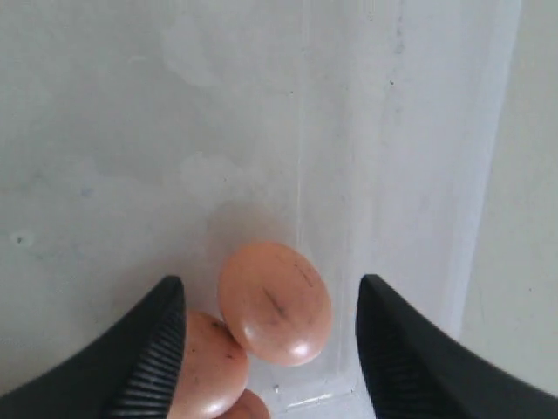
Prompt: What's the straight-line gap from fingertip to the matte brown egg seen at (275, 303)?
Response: Around 1.8 inches

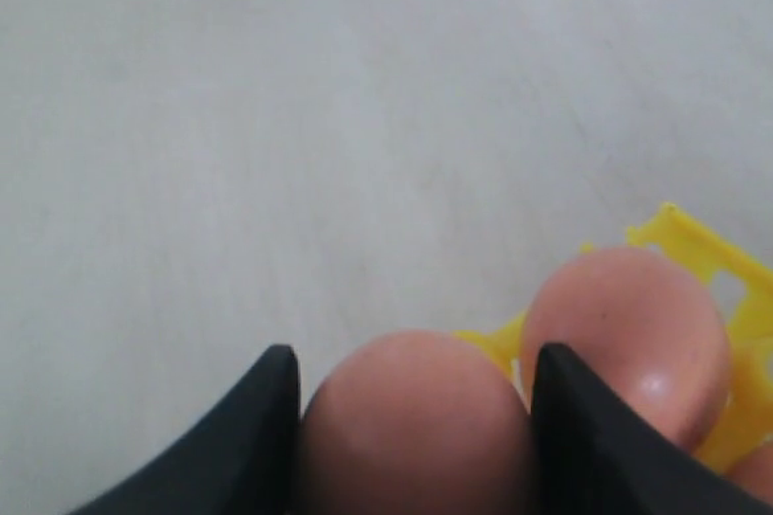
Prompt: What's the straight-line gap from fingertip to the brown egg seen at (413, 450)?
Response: Around 1.1 inches

